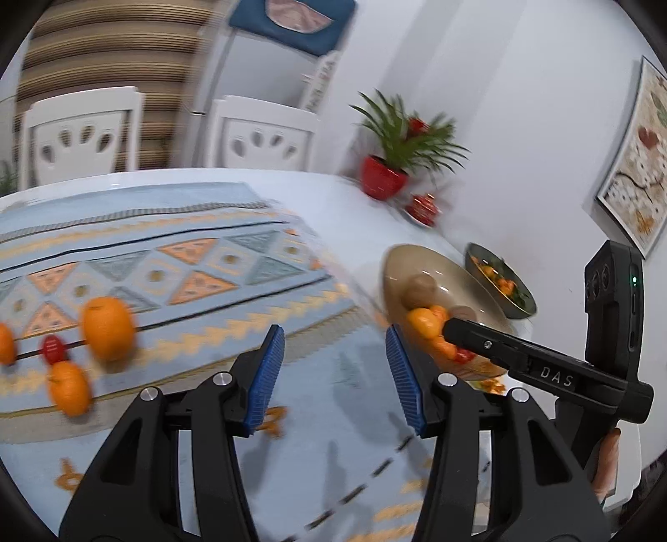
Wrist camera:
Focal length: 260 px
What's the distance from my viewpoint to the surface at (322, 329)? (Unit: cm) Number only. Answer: 29.4
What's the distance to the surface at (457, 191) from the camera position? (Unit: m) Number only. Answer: 0.738
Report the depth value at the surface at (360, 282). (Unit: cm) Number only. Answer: 41.1
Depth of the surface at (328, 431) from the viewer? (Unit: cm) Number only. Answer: 20.2
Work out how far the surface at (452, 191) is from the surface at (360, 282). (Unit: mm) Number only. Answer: 552
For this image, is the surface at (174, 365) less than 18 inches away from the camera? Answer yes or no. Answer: Yes.
